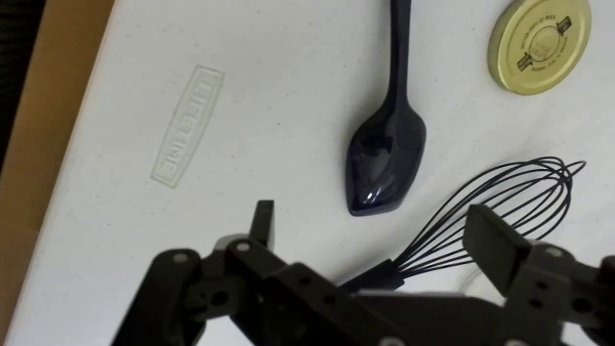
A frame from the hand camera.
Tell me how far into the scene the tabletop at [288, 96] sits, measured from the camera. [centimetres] 21.1
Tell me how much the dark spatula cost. Can't tell from the photo.
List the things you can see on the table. A dark spatula or spoon, a black whisk, a gold lid and part of a round white object are on the white table.
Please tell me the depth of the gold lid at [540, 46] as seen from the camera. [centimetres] 22.6
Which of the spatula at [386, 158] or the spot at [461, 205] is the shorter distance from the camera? spatula at [386, 158]
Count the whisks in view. There is one whisk.
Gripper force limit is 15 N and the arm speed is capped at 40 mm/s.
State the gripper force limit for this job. 15 N
